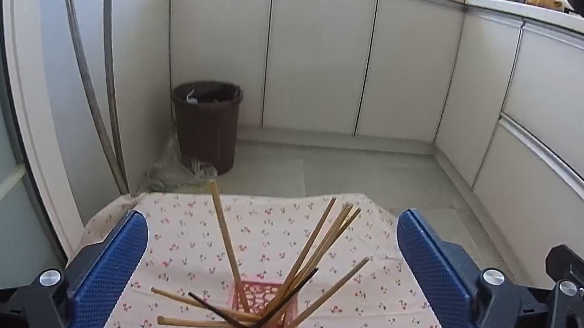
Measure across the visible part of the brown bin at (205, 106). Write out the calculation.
Actual size ≈ 22.0 cm
Opposite edges: (176, 121), (237, 130)
Size in pixels = √((237 - 176)² + (130 - 121)²) = 62 px
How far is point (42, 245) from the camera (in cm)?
37.1
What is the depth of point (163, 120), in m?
1.19
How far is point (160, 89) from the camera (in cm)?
115.6
